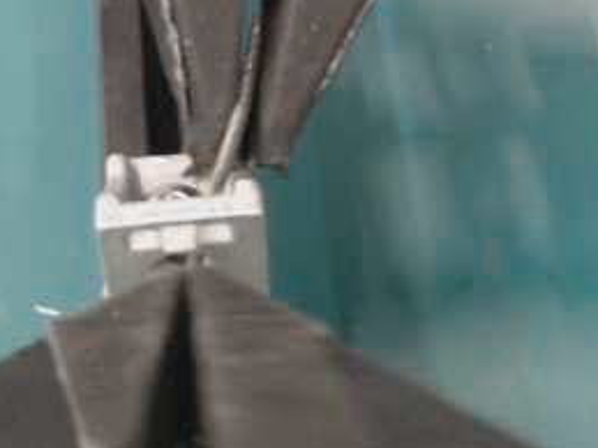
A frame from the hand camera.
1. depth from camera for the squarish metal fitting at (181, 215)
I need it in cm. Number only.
18.0
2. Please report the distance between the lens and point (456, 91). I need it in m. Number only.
0.263
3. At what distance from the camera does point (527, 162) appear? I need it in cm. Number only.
25.4
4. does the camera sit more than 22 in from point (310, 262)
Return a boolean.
false
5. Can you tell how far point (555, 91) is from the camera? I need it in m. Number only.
0.263
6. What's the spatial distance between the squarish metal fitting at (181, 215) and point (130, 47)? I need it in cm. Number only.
4.8
